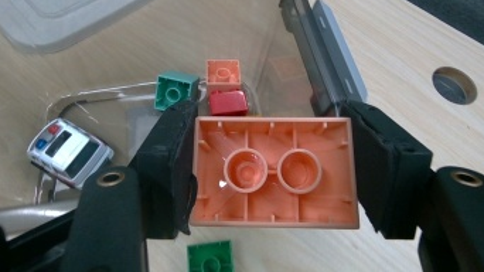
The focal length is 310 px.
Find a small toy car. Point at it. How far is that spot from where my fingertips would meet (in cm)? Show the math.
Where the fingertips would meet: at (267, 119), depth ≈ 11.2 cm
Small toy car: at (67, 152), depth ≈ 22.4 cm
Ahead = object depth − fingertip depth = 22.4 − 11.2 = 11.2 cm
Right of the fingertips ≈ -13.7 cm
Down from the fingertips ≈ 3.0 cm
Straight-line distance = √(ahead² + right² + down²) = √(11.2² + (-13.7)² + 3.0²) = 17.9 cm
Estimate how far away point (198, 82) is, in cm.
29.4
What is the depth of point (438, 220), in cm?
6.7
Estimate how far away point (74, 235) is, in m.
0.052
